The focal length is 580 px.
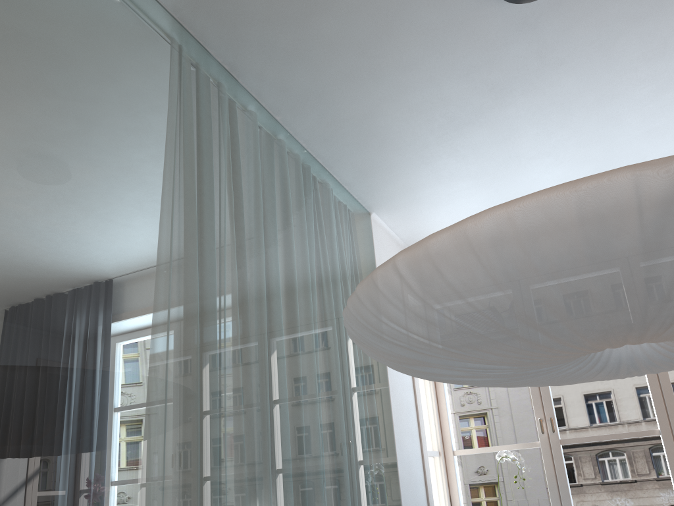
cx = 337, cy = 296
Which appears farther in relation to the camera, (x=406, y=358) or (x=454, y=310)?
(x=406, y=358)

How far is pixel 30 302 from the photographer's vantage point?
4.16 feet

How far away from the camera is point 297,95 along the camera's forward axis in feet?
8.11

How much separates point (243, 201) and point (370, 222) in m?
1.46

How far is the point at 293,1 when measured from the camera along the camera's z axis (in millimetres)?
2001

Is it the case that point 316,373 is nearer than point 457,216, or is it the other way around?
point 316,373

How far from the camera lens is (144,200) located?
1.68 meters

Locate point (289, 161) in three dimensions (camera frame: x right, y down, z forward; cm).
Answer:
(-22, -62, 265)

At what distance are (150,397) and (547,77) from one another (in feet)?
6.80

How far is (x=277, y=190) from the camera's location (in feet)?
8.13

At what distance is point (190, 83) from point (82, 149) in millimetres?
662

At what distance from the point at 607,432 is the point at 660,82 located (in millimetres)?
57830

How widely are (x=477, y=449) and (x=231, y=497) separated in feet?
8.18

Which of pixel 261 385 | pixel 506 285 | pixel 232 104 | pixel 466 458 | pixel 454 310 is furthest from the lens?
pixel 466 458

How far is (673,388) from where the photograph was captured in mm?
50873

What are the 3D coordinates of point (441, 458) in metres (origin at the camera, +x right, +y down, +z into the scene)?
(0.70, 1.08, 3.89)

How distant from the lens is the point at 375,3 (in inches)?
80.2

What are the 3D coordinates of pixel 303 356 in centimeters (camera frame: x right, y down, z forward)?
(-14, 24, 238)

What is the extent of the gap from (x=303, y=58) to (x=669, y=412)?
2.90 m

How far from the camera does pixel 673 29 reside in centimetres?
228

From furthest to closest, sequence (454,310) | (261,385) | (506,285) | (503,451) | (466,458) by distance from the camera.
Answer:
(466,458), (503,451), (261,385), (454,310), (506,285)

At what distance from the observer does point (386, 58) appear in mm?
2304

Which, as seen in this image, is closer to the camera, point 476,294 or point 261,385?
point 476,294
